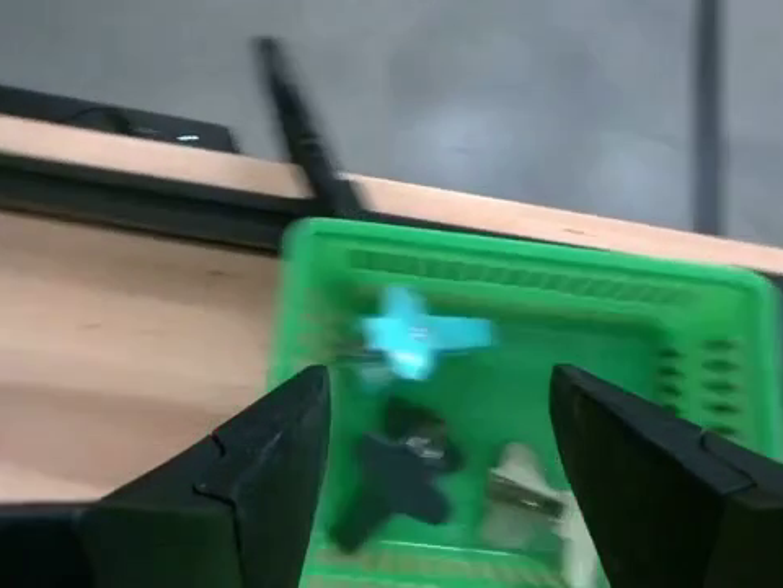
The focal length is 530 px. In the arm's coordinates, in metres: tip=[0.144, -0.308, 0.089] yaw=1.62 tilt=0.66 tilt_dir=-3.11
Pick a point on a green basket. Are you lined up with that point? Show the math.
Green basket: pixel (715, 327)
Where the gripper would land, going straight down: (423, 418)
Gap right in the image ≈ 0.101 m
Gap up in the image ≈ 0.029 m
Image right, in the arm's axes = (cos(yaw), sin(yaw)) = (cos(1.62), sin(1.62)) = (-0.049, 0.999)
Image up, in the arm's axes = (-sin(yaw), cos(yaw)) = (-0.999, -0.049)
Move = gap right × image right + gap up × image up = 0.101 × (-0.049, 0.999) + 0.029 × (-0.999, -0.049) = (-0.034, 0.099) m
New position = tip + move = (0.144, -0.308) + (-0.034, 0.099) = (0.110, -0.209) m
Length of the move = √((-0.034)² + 0.099²) = 0.105 m
Lined up (within 0.02 m)? 0.105 ≥ 0.02, so no
